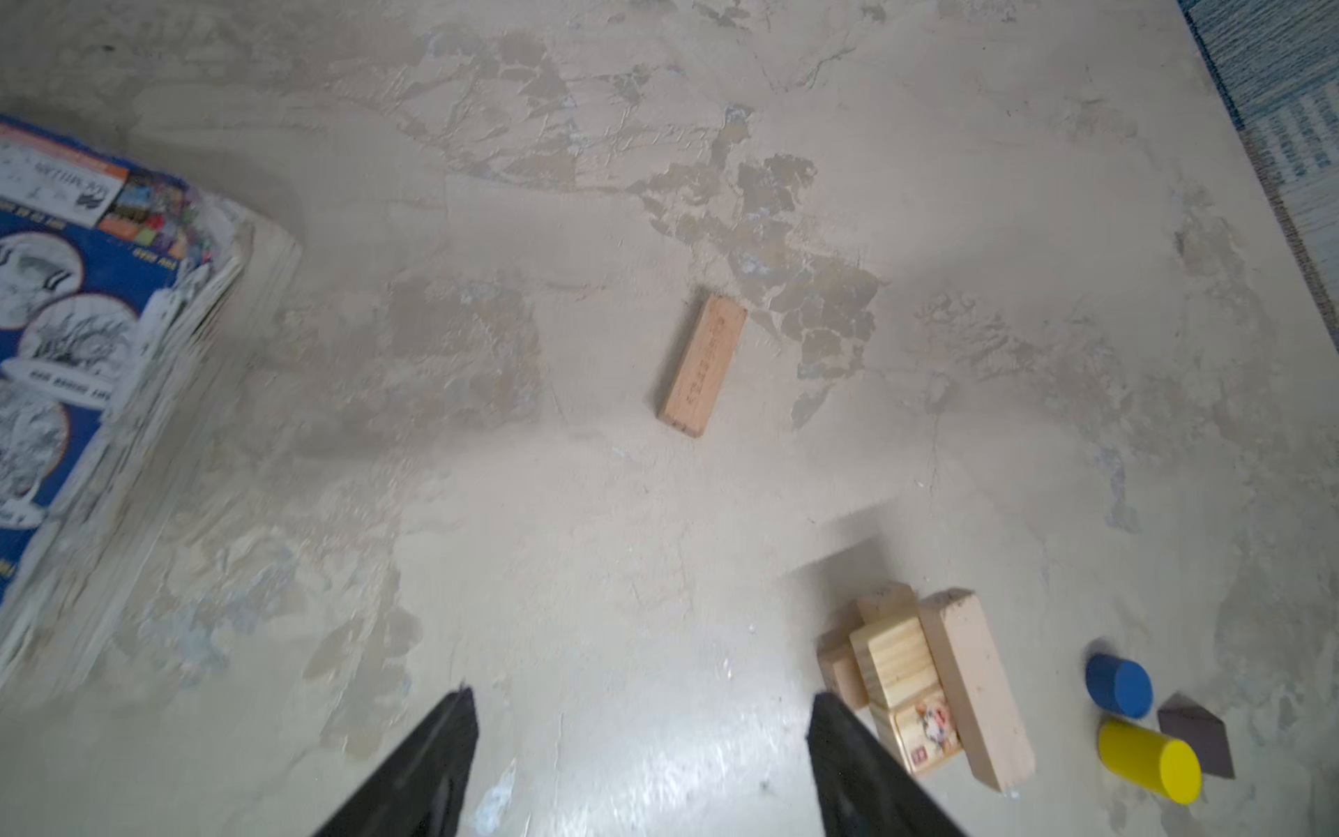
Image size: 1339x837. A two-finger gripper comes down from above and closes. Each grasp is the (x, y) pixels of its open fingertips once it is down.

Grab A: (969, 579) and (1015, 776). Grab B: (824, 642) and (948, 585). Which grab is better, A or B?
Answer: B

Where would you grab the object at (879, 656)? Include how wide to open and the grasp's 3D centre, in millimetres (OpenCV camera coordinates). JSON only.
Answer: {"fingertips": [[900, 574], [951, 774]], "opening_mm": 90, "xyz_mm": [143, 127, 237]}

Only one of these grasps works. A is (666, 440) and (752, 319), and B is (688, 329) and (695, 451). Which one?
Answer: A

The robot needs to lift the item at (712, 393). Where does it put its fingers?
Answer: [[665, 347], [736, 386]]

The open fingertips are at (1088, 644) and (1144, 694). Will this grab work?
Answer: Yes

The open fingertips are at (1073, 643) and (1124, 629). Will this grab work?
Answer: No

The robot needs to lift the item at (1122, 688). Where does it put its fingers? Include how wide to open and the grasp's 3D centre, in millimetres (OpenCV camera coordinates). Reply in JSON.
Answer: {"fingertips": [[1066, 704], [1147, 650]], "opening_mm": 76, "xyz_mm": [289, 159, 291]}

